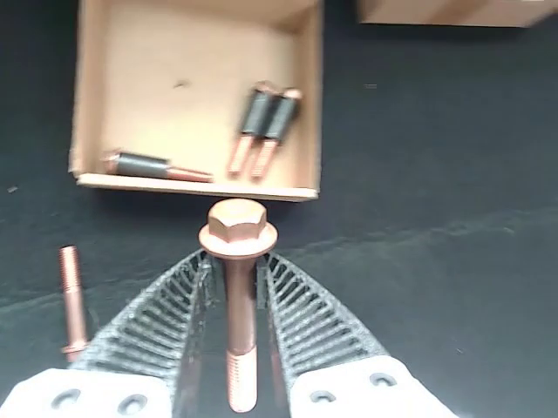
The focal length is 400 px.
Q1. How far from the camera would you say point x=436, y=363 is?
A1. 327 mm or so.

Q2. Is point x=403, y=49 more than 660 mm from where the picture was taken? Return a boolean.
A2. false

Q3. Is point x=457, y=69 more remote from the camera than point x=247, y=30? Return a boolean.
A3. true

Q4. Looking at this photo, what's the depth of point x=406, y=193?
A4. Somewhere near 336 mm.

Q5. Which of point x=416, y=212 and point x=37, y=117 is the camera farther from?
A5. Probably point x=416, y=212.

